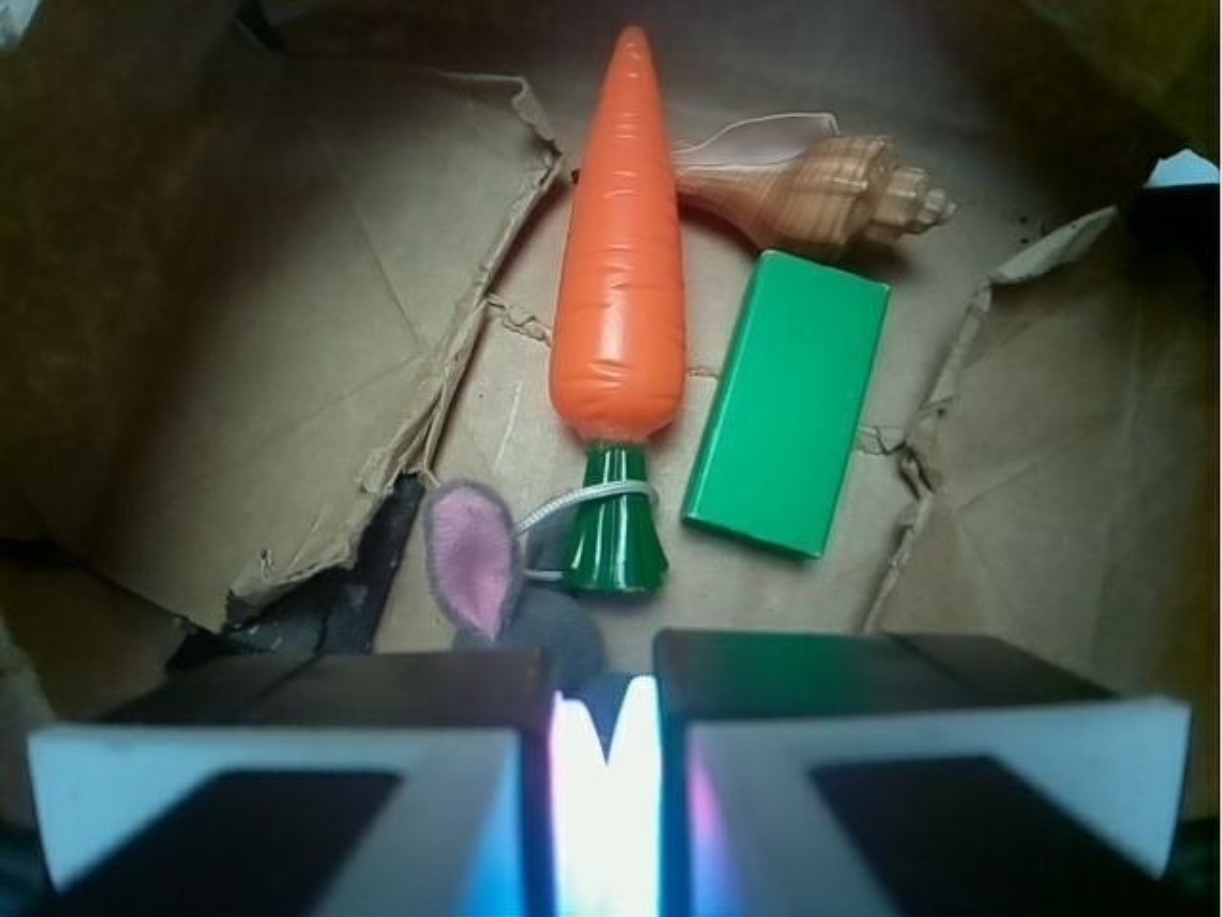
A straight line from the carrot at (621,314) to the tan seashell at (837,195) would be 5.2 centimetres long.
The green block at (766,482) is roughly 3.0 centimetres across.
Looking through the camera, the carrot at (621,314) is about 12.9 centimetres away.
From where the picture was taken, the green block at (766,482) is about 13.1 centimetres away.
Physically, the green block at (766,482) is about 6.2 centimetres in length.
